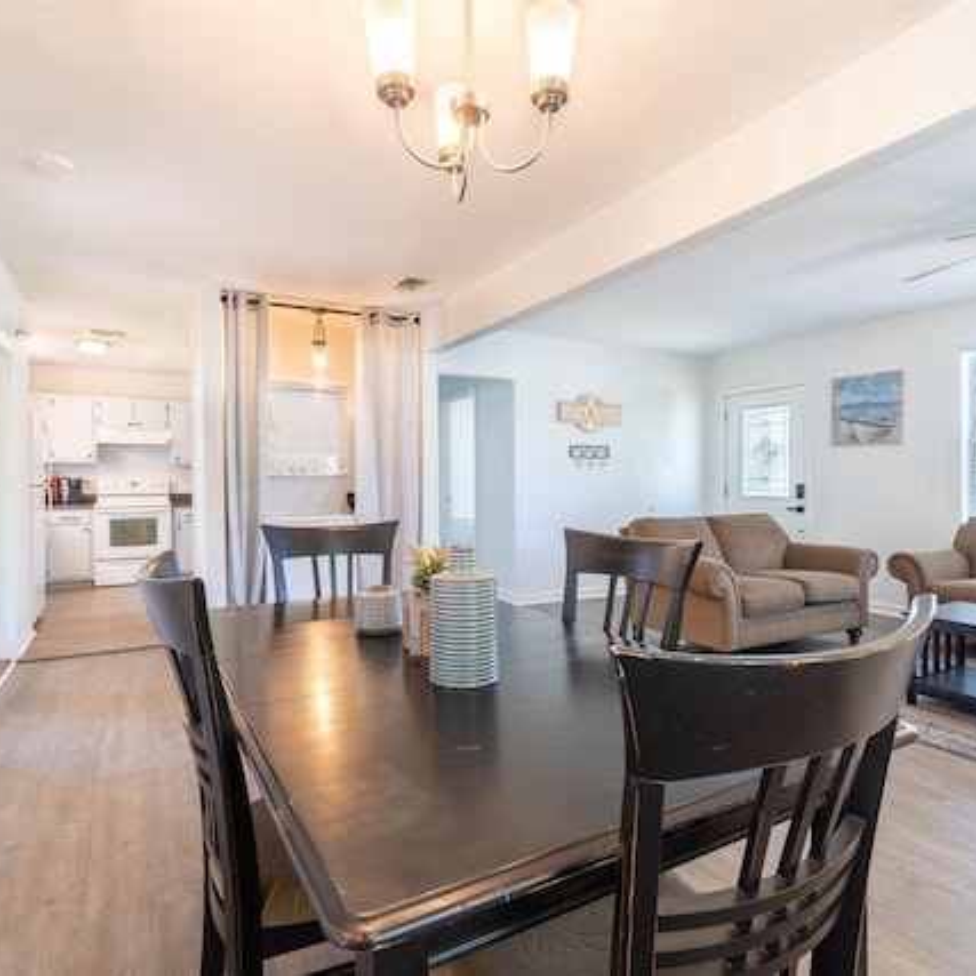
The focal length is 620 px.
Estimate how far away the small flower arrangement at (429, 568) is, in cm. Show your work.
Edge pixels: (426, 546), (426, 593)
True size ≈ 11.5 cm
Size in pixels = 593 − 546 = 47 px
Distance from the camera = focal length × true size / size in pixels = 620 × 11.5 / 47 = 151.7 cm
